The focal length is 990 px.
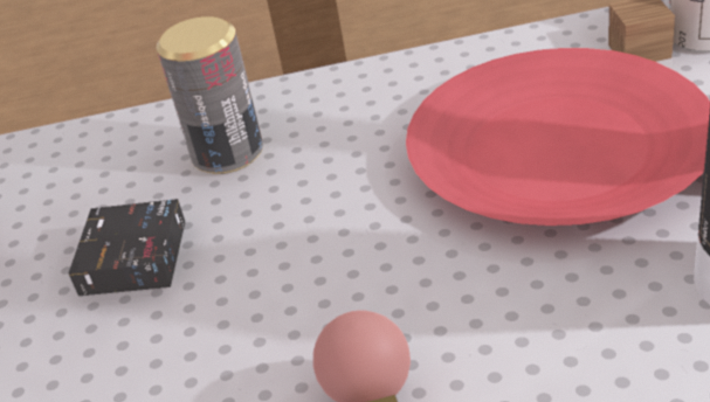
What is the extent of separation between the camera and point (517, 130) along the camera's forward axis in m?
0.841

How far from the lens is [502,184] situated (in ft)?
2.585

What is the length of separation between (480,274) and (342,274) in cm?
10.2

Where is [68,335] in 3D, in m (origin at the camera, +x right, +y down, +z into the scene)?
(-0.213, 0.101, 0.729)

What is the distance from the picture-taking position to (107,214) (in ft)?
2.614

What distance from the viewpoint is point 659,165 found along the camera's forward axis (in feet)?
2.528

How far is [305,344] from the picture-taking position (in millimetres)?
688

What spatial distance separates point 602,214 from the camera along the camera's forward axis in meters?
0.718

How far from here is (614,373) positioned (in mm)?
629

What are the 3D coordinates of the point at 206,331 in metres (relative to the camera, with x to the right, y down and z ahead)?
(-0.107, 0.094, 0.712)

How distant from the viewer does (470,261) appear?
73.0 centimetres

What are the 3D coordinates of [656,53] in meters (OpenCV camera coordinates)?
(0.268, -0.131, 0.893)

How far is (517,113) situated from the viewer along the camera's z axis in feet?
2.821
